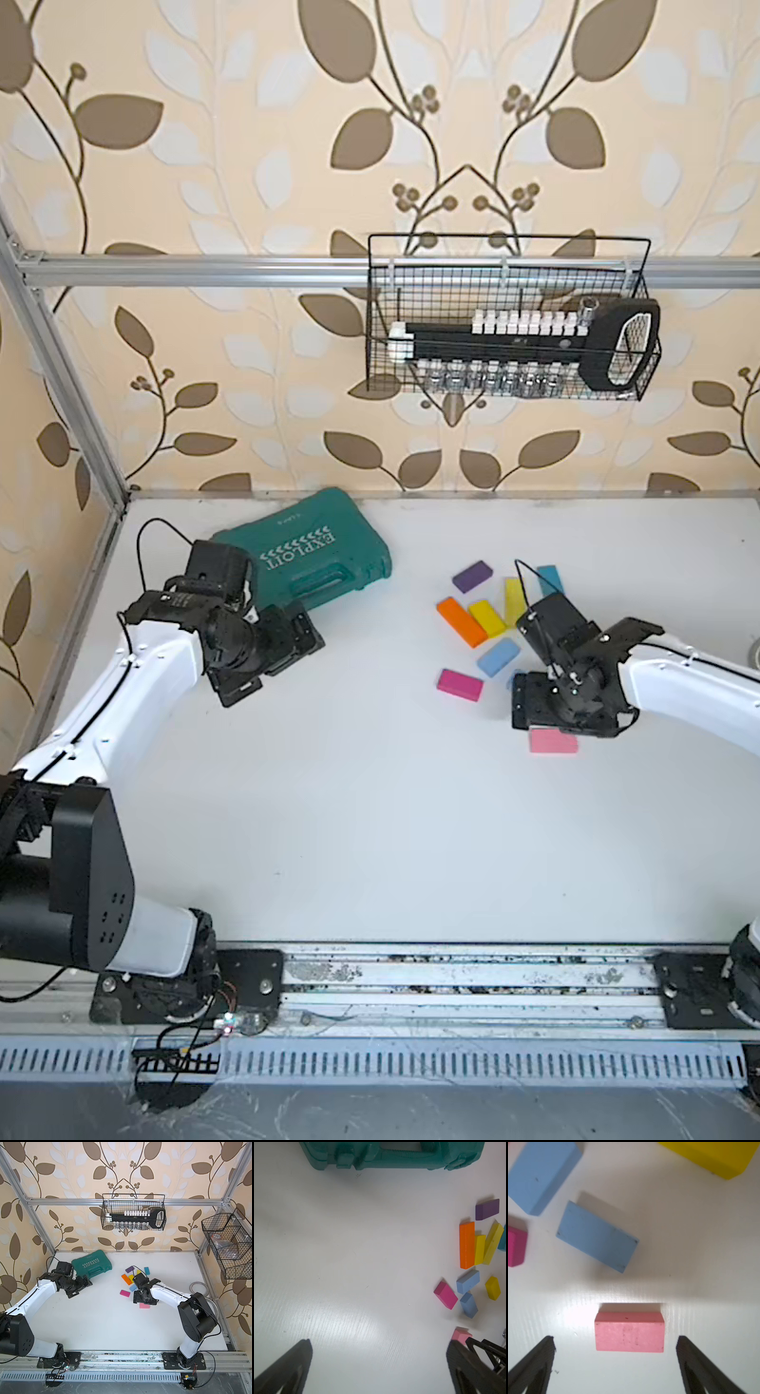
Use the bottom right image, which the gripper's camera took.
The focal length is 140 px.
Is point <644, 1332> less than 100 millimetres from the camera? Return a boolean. false
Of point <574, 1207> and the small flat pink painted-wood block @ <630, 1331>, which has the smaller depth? point <574, 1207>
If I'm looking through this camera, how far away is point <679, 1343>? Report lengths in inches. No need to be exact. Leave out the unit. 4
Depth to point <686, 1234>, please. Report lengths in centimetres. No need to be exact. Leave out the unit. 13
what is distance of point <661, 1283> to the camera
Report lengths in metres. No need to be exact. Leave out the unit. 0.13
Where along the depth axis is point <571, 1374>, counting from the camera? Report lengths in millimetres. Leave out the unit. 141
